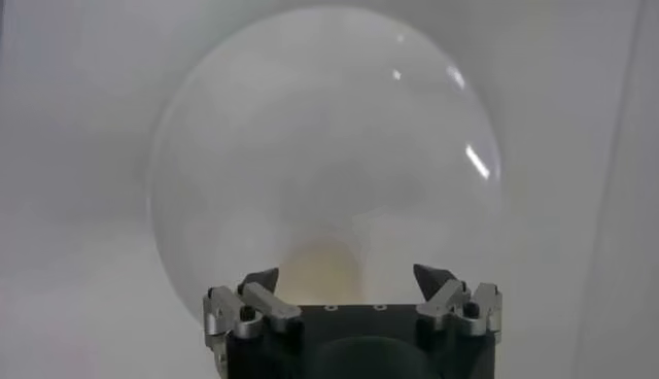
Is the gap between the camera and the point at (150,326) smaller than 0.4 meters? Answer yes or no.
yes
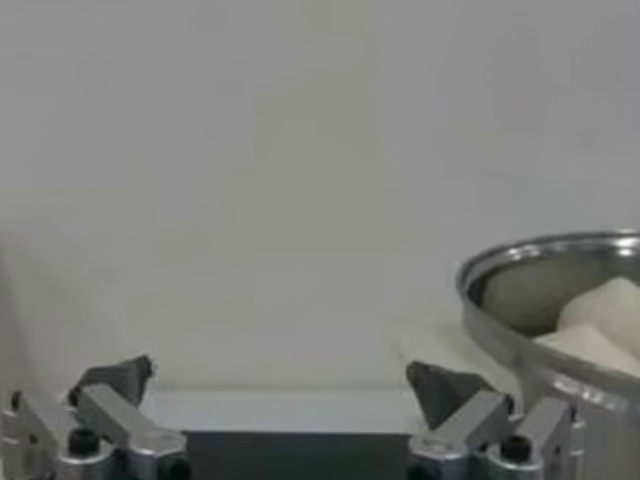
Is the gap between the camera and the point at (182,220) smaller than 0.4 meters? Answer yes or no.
no
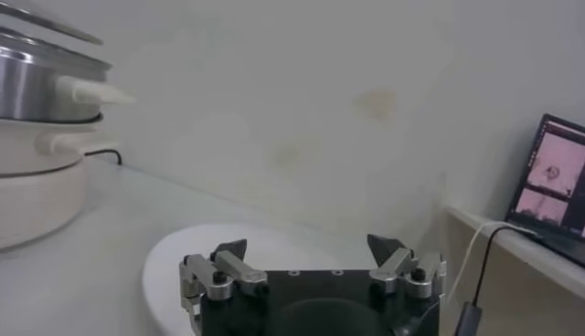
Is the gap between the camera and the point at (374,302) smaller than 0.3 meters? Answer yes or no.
yes
